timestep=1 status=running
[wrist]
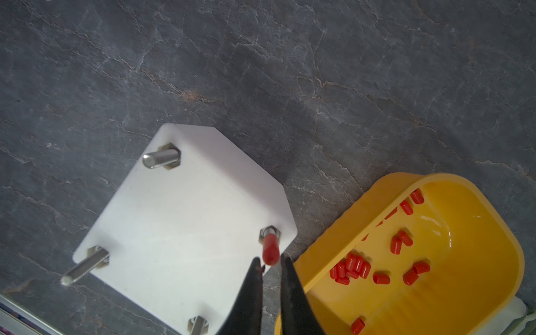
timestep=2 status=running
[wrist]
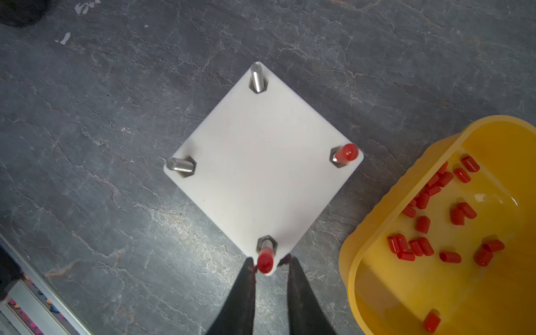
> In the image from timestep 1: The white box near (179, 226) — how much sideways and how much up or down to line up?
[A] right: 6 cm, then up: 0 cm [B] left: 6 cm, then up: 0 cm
B
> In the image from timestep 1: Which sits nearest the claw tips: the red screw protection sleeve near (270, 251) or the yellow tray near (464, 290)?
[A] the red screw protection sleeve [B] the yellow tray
A
